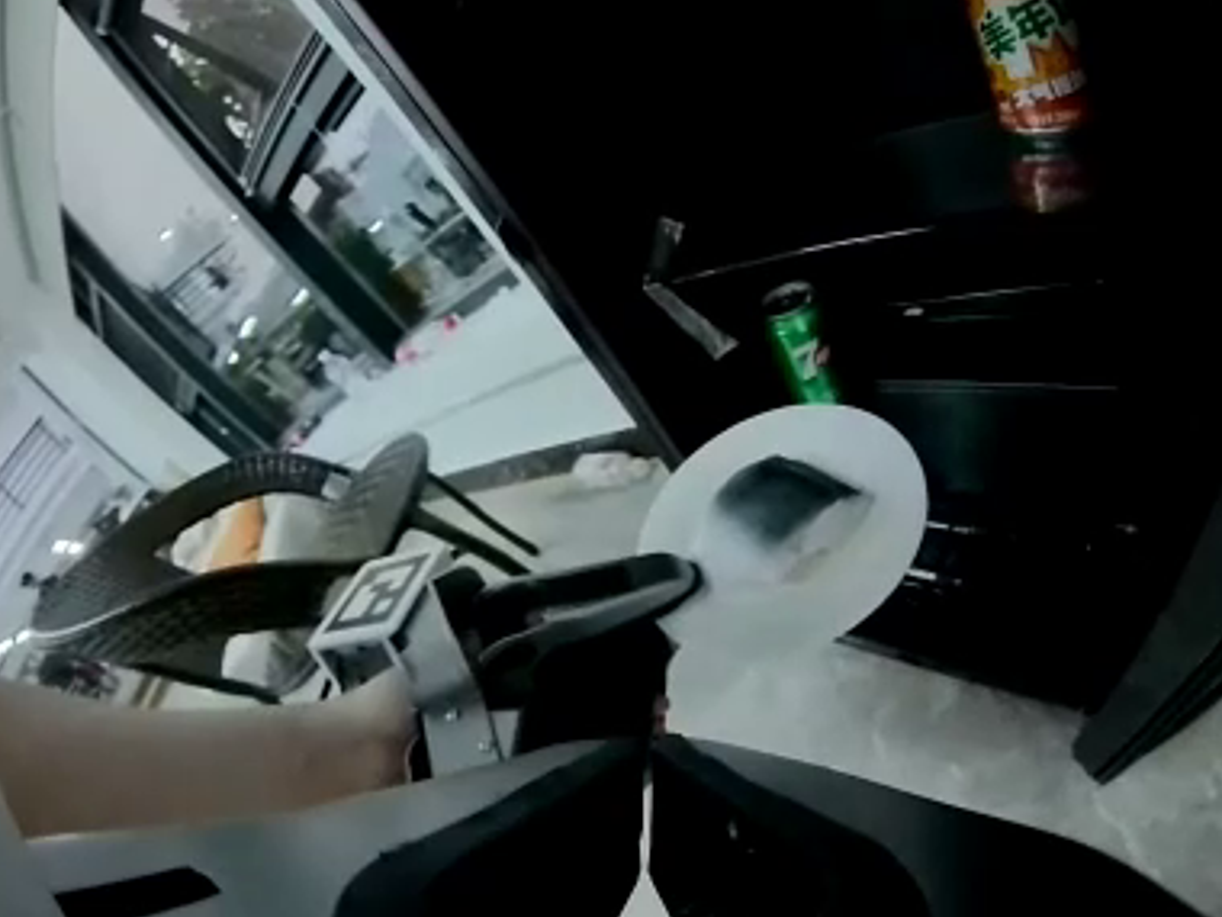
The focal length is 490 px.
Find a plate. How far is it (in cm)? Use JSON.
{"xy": [850, 551], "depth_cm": 19.9}
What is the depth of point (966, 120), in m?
0.273
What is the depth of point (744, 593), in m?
0.220
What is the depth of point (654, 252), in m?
0.315
